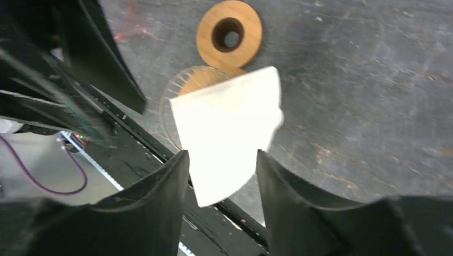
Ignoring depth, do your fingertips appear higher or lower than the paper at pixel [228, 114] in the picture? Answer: Lower.
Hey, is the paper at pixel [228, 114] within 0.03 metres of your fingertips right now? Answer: No.
